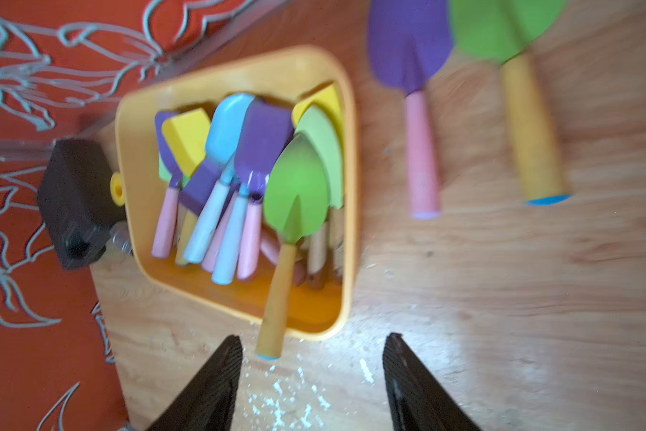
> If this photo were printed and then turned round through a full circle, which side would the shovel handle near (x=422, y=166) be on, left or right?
right
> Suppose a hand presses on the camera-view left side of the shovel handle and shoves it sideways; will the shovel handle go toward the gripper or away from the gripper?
away from the gripper
